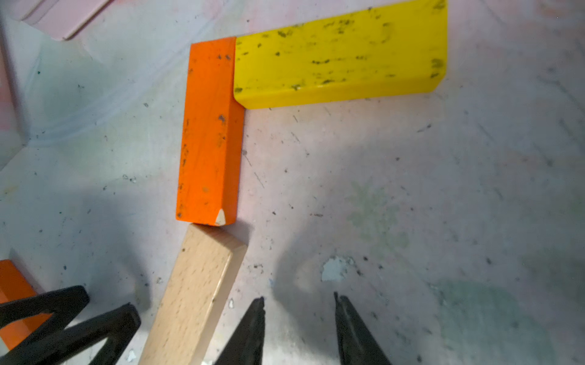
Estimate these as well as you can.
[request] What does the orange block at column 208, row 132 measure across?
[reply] Around 3.1 cm across.
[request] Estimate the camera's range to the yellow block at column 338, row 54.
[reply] Maybe 8.7 cm.
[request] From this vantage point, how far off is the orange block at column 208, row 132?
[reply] Looks like 10.5 cm.
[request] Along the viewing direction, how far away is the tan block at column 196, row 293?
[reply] Close to 10.5 cm.
